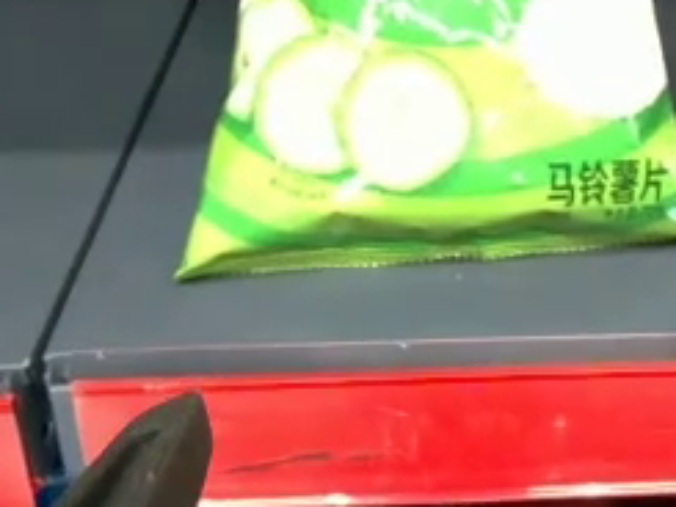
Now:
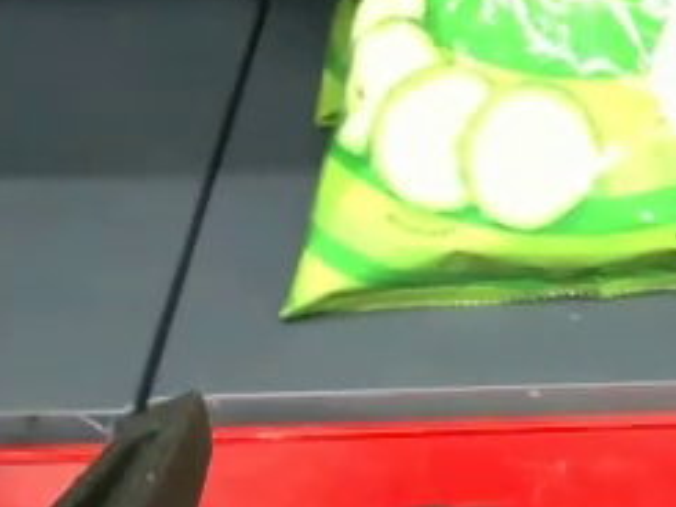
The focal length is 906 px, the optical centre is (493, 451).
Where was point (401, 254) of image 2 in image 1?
[285, 216]
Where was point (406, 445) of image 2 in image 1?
[286, 396]
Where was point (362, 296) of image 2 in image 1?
[254, 257]
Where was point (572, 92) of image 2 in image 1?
[442, 59]
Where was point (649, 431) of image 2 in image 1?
[518, 382]
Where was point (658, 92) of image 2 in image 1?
[523, 59]
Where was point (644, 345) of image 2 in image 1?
[521, 303]
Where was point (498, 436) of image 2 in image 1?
[373, 388]
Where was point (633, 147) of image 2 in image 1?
[502, 111]
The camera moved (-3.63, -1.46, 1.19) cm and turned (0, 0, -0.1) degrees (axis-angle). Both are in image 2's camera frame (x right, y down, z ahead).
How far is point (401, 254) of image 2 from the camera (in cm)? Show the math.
In image 1: (285, 216)
Lens distortion: small
With the camera's turn undone = (285, 216) rotated by (0, 0, 0.1) degrees = (285, 216)
Parallax in x = 285 − 401 = -116 px
Pixels from centre = 285 − 493 = -208 px
Depth = (focal length × move right − pixels from centre × move ahead) ÷ parallax = (906 × (-3.63) − (-208) × 1.19) ÷ (-116) = (-3288.78 − (-247.52)) ÷ (-116) = -3041.26 ÷ (-116) = 26.2 cm
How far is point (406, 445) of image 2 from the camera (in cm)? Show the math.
In image 1: (286, 396)
Lens distortion: small
With the camera's turn undone = (286, 396) rotated by (0, 0, 0.1) degrees = (286, 396)
Parallax in x = 286 − 406 = -120 px
Pixels from centre = 286 − 493 = -207 px
Depth = (focal length × move right − pixels from centre × move ahead) ÷ parallax = (906 × (-3.63) − (-207) × 1.19) ÷ (-120) = (-3288.78 − (-246.33)) ÷ (-120) = -3042.45 ÷ (-120) = 25.4 cm
